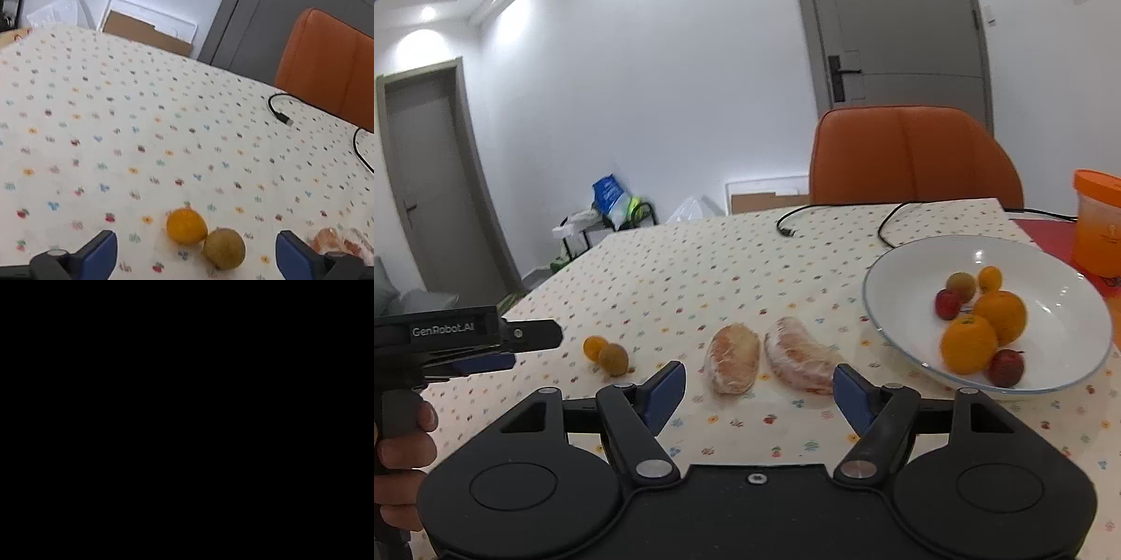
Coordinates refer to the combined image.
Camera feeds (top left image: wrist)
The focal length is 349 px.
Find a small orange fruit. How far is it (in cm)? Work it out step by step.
Location: (187, 226)
Edge pixels: (170, 212), (200, 242)
Size in pixels = sqrt((200 - 170)^2 + (242 - 212)^2) = 42 px
Actual size: about 2.7 cm
Depth = focal length * actual size / size in pixels = 349 * 2.7 / 42 = 22.4 cm
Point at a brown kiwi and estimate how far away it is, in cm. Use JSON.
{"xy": [224, 249], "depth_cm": 21.5}
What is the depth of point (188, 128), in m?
0.36
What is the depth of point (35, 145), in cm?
24.9
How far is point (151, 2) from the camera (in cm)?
162.3
